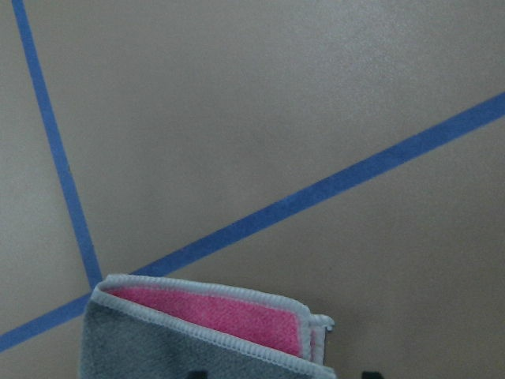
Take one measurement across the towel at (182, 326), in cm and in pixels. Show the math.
Physical span ~ 12.4 cm
Opposite edges: (84, 326), (331, 326)
Span in the image = 331 - 84 = 247 px
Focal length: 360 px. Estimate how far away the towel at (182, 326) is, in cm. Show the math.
Distance = focal length * physical span / span in the image = 360 * 12.4 / 247 = 18.1 cm
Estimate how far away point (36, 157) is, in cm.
25.1
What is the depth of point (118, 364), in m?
0.180
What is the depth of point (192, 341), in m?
0.172
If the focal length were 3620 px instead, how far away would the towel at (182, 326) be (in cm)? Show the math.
Distance = focal length * physical span / span in the image = 3620 * 12.4 / 247 = 181.7 cm
